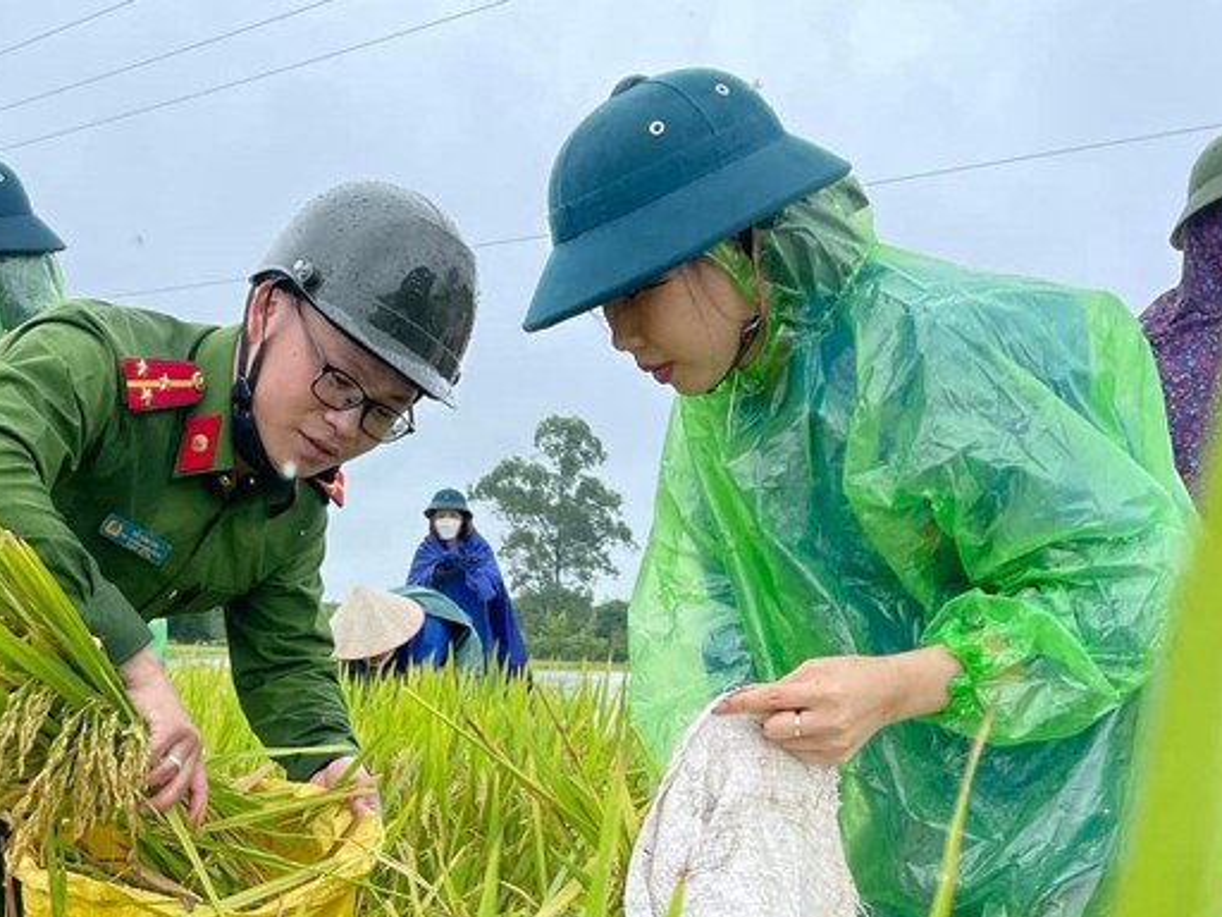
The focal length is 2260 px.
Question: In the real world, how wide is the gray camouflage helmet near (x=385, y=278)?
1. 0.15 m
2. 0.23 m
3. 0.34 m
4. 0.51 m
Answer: 2

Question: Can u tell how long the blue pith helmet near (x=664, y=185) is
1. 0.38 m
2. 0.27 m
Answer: 2

